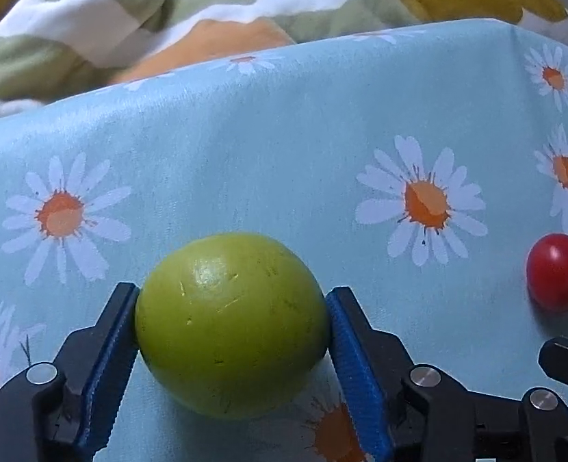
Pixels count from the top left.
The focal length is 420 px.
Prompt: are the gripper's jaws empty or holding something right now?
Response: holding something

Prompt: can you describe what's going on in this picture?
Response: a dark two-fingered gripper has a round green fruit-like object between its fingers, over a light blue cloth printed with white daisies. a shiny red round item is partly visible at the right edge. behind the cloth there's another fabric patterned in green, white and orange.

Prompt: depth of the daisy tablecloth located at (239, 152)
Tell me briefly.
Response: Somewhere near 16.7 centimeters.

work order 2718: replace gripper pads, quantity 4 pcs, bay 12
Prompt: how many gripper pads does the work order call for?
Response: 4 pcs

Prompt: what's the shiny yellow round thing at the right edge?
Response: it's red, not yellow, and looks like a small fruit

